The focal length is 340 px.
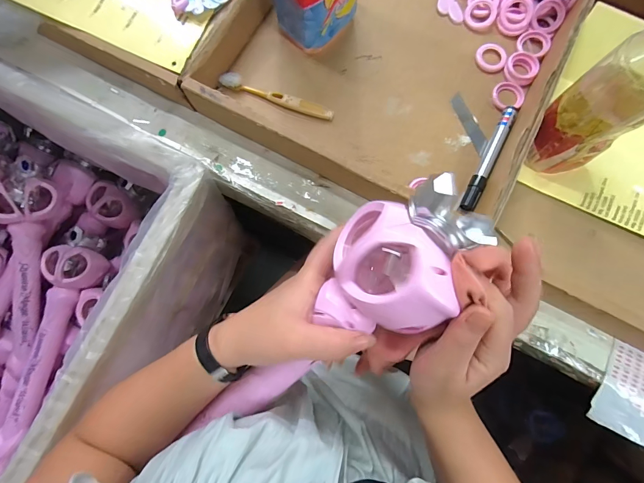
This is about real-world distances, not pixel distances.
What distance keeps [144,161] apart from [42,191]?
1.132ft

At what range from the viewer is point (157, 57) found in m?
0.371

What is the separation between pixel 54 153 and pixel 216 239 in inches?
16.95

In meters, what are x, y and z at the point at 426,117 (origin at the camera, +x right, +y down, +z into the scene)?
(0.125, -0.148, 0.406)

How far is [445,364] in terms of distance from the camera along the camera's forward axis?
0.748 ft

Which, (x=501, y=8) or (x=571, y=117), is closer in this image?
(x=571, y=117)

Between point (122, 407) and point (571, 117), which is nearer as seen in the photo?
point (122, 407)

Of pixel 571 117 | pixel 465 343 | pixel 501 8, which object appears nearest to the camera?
pixel 465 343

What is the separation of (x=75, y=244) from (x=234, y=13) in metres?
0.474

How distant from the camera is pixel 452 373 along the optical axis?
228 mm

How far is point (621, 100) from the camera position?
0.342 m

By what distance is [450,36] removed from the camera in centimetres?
42.6

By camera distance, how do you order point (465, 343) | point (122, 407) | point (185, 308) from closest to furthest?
point (465, 343)
point (122, 407)
point (185, 308)

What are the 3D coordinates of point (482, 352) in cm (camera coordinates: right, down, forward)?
(10.4, 7.2, 22.1)

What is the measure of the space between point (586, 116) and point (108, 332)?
1.608 ft

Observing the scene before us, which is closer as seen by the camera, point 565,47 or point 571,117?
point 571,117

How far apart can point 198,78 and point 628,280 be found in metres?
0.515

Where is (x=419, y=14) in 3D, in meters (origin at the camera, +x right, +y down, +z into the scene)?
(0.123, -0.287, 0.432)

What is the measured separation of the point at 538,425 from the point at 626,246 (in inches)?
23.51

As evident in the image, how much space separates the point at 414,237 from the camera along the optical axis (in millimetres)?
215

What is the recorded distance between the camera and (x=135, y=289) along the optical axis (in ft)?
1.109

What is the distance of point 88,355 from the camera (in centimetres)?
32.8

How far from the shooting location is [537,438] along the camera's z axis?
0.775 meters
